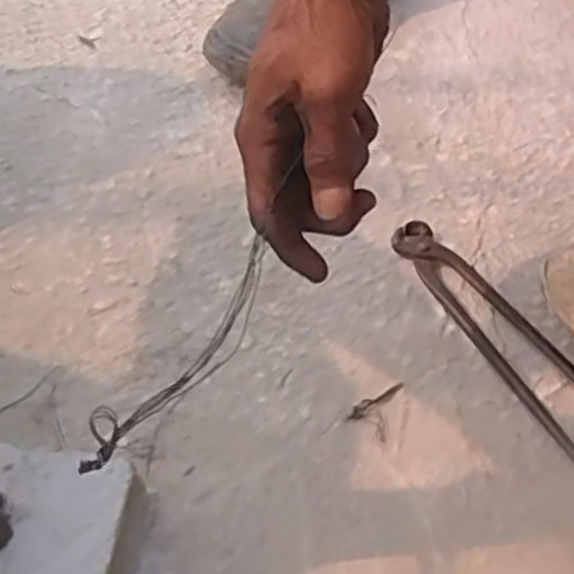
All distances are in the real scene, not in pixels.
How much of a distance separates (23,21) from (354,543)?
2.128 ft

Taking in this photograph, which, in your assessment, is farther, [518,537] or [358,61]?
[518,537]

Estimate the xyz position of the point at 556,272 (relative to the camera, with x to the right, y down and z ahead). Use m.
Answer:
(0.181, -0.011, 0.519)

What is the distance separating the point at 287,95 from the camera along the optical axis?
0.369 metres

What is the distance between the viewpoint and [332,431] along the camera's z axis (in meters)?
0.530

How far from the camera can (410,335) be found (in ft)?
1.868

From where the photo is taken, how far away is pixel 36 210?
662 mm

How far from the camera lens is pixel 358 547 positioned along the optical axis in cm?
48.7

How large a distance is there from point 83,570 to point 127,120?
0.423 m

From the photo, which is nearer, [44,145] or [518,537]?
[518,537]

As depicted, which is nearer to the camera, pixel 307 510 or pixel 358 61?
pixel 358 61

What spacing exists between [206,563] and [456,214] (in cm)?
32.0

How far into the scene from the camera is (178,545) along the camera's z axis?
1.624 feet

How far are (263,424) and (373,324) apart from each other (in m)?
0.108

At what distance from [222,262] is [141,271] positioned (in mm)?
63

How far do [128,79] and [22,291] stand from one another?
258mm

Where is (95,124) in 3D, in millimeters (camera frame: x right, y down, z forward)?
(-178, -153, 721)

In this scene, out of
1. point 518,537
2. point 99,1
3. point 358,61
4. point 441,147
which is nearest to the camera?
point 358,61

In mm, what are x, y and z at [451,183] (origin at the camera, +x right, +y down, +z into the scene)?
(141, -90, 656)

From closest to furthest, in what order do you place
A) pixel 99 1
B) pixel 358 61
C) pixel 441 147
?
1. pixel 358 61
2. pixel 441 147
3. pixel 99 1

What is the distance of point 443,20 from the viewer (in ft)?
2.590

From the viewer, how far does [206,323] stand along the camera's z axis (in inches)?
22.94

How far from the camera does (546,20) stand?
779 mm
